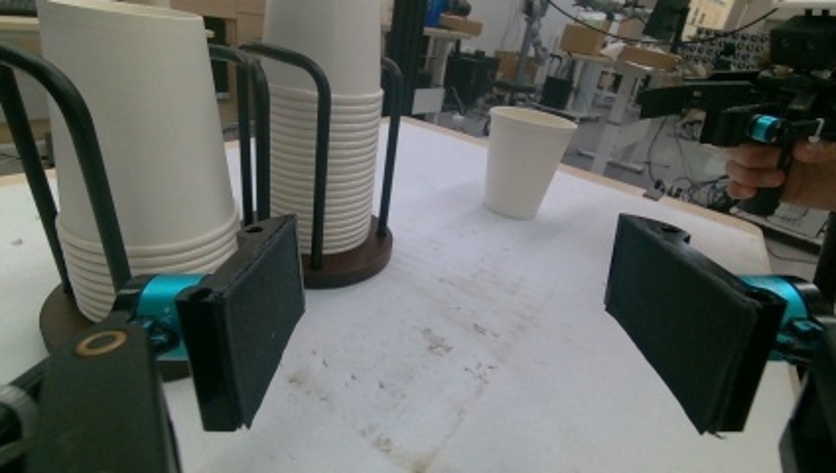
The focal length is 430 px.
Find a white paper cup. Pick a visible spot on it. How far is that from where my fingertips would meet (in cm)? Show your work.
Where the fingertips would meet: pixel (454, 264), depth ≈ 11.4 cm
White paper cup: pixel (533, 135), depth ≈ 35.9 cm
Ahead = object depth - fingertip depth = 35.9 - 11.4 = 24.5 cm
Right of the fingertips ≈ 8.7 cm
Down from the fingertips ≈ -9.3 cm
Straight-line distance = √(ahead² + right² + down²) = √(24.5² + 8.7² + (-9.3)²) = 27.6 cm
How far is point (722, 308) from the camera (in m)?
0.071
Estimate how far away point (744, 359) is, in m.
0.068
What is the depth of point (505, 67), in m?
4.007
